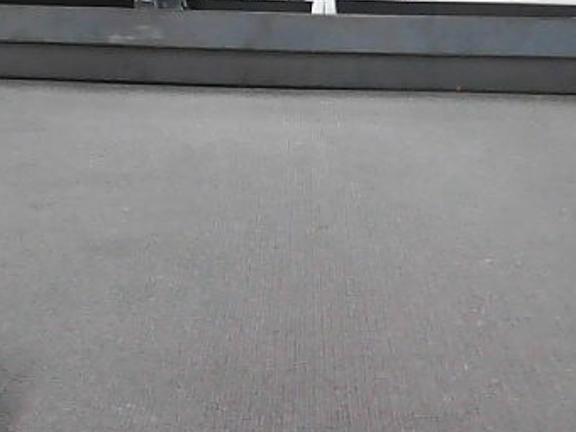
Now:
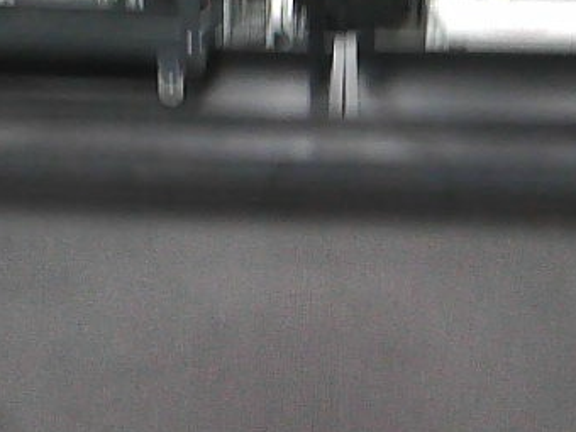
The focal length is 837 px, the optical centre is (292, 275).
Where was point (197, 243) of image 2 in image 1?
[172, 103]
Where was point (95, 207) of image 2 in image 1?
[67, 82]
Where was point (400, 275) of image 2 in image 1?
[382, 124]
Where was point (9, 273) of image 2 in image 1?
out of view
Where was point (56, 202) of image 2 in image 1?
[27, 76]
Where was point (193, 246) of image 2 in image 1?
[169, 105]
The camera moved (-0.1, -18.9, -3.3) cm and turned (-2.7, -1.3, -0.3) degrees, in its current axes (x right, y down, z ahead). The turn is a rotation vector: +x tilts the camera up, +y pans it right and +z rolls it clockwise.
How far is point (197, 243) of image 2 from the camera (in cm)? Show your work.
In image 1: (172, 103)
Lens distortion: small
Without the rotation = (172, 103) rotated by (2.7, 1.3, 0.3) degrees = (191, 61)
Parallax in y = 61 - 243 = -182 px
Pixels from centre = 61 - 275 = -214 px
Depth = (focal length * move down - pixels from centre * move ahead) / parallax = (837 * (-18.9) - (-214) * (-3.3)) / (-182) = (-15819.3 - 706.2) / (-182) = -16525.5 / (-182) = 90.8 cm
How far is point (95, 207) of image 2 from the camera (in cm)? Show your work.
In image 1: (67, 82)
Lens distortion: small
Without the rotation = (67, 82) rotated by (2.7, 1.3, 0.3) degrees = (86, 40)
Parallax in y = 40 - 207 = -167 px
Pixels from centre = 40 - 275 = -235 px
Depth = (focal length * move down - pixels from centre * move ahead) / parallax = (837 * (-18.9) - (-235) * (-3.3)) / (-167) = (-15819.3 - 775.5) / (-167) = -16594.8 / (-167) = 99.4 cm
